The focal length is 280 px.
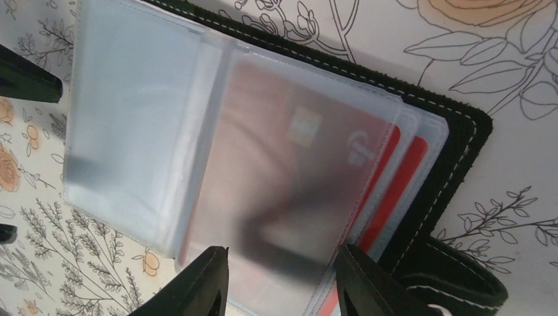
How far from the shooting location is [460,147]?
0.259 feet

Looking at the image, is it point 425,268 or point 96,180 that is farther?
point 96,180

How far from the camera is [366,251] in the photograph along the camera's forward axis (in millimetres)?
90

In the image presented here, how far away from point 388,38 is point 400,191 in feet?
0.151

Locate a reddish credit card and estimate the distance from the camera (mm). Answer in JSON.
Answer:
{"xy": [297, 172], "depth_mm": 89}

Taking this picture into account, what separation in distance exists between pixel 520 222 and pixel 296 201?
66 mm

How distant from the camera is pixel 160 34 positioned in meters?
0.098

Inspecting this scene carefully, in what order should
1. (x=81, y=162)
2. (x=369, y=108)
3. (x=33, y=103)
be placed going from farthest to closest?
(x=33, y=103) > (x=81, y=162) > (x=369, y=108)

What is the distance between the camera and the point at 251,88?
8.9 centimetres

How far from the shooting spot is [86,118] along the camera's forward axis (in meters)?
0.118

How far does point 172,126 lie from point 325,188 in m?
0.061

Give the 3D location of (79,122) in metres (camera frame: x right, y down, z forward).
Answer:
(-0.086, -0.016, 0.120)

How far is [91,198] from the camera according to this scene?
0.421 ft

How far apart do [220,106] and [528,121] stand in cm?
9.1

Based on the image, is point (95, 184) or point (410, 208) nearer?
point (410, 208)

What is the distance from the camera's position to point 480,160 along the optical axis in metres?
0.082

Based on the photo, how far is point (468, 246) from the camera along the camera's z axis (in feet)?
0.289

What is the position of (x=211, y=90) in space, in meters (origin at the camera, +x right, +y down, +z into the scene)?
(-0.023, -0.024, 0.096)
